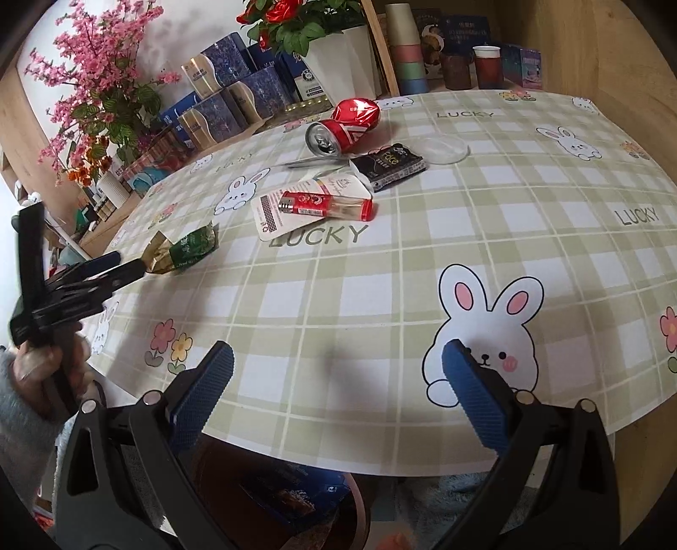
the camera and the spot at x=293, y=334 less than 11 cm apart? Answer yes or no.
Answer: no
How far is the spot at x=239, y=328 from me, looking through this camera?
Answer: 19.1 cm or so.
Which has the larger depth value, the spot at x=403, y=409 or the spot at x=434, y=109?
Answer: The spot at x=434, y=109 is further.
